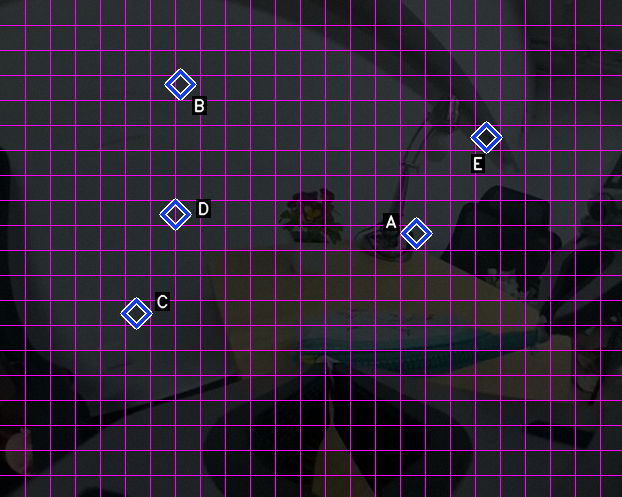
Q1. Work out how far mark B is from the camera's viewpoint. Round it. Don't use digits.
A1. Forty centimetres.

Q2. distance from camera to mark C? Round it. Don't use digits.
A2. Fifty-four centimetres.

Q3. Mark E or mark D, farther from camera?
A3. Mark E.

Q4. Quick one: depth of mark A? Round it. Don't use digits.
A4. One hundred nineteen centimetres.

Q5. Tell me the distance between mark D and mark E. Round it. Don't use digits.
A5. Two hundred twelve centimetres.

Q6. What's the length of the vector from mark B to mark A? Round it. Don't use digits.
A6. One hundred twenty-six centimetres.

